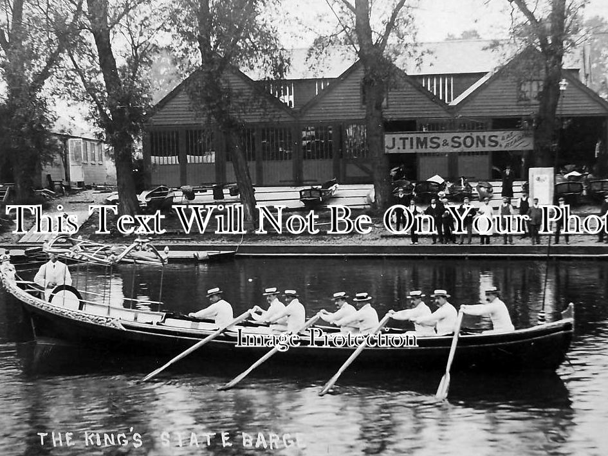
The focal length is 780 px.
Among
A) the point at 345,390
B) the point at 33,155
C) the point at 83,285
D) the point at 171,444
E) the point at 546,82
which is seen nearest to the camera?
the point at 171,444

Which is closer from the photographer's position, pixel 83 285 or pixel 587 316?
pixel 587 316

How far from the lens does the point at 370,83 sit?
3720cm

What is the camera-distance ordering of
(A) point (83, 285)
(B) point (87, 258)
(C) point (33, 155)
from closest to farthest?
(B) point (87, 258), (A) point (83, 285), (C) point (33, 155)

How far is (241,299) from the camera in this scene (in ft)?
80.4

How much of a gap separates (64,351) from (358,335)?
7.32m

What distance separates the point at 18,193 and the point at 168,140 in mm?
9234

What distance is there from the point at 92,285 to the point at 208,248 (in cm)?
857

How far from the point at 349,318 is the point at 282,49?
22.8 metres

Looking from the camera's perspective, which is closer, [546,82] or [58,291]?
[58,291]

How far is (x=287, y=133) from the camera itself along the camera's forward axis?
46.7m

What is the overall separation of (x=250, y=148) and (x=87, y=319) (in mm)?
30065

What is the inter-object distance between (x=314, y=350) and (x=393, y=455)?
4.64 meters

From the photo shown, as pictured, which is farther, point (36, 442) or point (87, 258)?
point (87, 258)

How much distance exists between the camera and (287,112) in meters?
46.3

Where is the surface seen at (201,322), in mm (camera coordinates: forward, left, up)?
(17674, 2322, -2148)

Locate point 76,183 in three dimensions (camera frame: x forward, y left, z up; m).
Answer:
(56.42, 16.40, 3.21)

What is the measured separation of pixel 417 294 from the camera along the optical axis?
16.2 m

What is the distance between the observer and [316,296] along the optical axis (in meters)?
24.5

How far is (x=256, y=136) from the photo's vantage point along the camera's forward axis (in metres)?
46.7

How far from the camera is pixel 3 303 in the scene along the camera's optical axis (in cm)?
2472

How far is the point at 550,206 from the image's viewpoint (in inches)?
1296

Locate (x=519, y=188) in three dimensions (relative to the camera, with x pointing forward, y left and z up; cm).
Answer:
(4258, -1189, 220)
